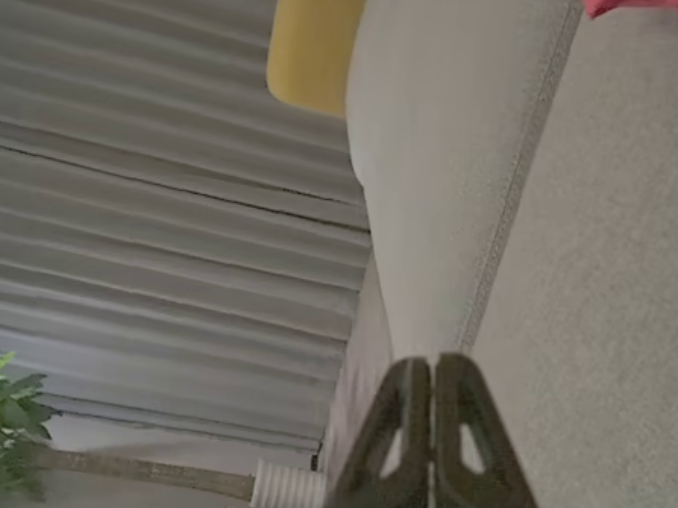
- distance camera to the point at column 173, row 82: 366 cm
- measured depth of the point at column 605, row 366: 24 cm
- the point at column 9, row 129 depth value: 372 cm
- farther from camera (the point at column 40, row 385 vs the point at column 428, row 131): the point at column 40, row 385
